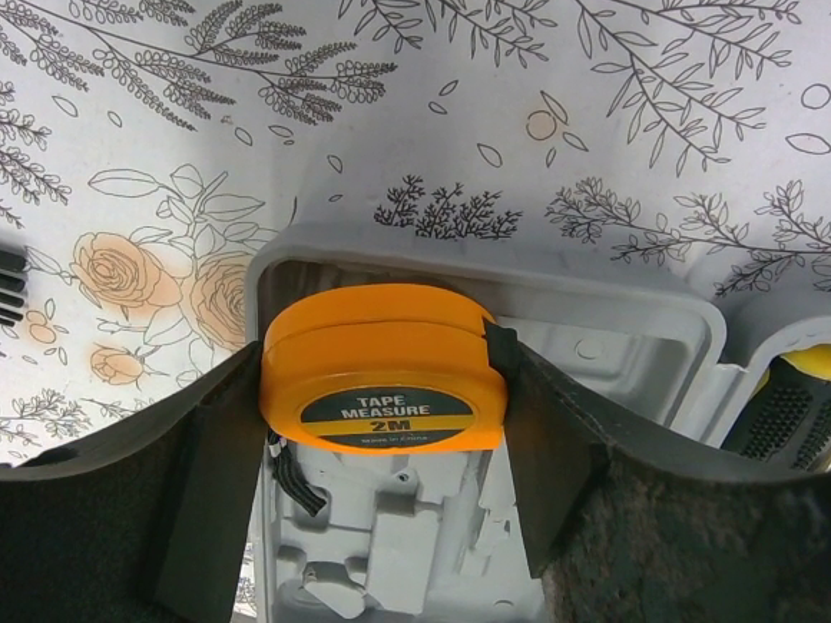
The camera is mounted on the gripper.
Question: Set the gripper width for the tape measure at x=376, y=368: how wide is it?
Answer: 2.0 inches

